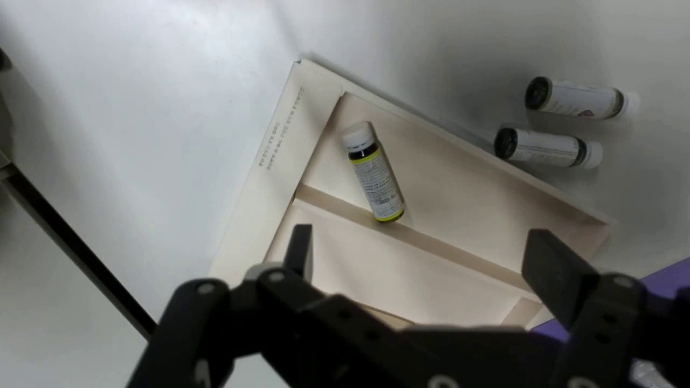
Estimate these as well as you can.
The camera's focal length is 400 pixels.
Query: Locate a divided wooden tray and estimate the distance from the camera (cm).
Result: column 458, row 201, 33.0 cm
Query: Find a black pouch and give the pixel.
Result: The camera can't see the black pouch from here.
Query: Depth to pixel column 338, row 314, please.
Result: 9.2 cm or so.
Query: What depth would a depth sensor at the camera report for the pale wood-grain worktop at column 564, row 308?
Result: I don't see any pale wood-grain worktop in this image.
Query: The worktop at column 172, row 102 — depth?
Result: The depth is 28.3 cm.
